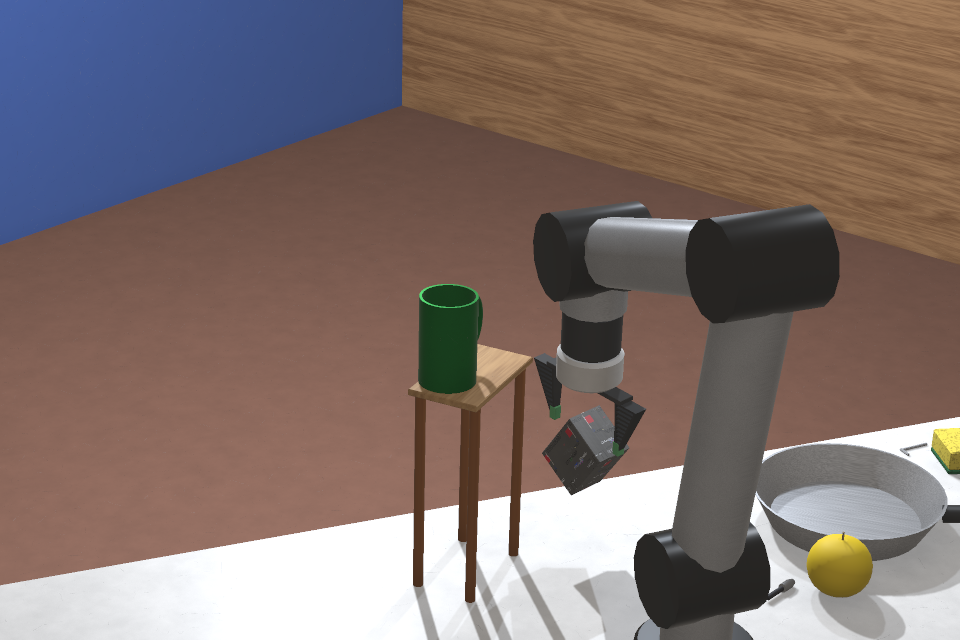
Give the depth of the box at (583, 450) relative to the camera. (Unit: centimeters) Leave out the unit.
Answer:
221
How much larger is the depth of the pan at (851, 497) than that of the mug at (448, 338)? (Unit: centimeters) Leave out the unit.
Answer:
36
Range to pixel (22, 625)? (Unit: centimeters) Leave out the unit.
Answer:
210
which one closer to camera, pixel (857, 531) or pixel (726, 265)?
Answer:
pixel (726, 265)
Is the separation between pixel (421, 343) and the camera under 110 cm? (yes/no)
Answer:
no
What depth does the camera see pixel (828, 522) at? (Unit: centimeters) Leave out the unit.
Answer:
235
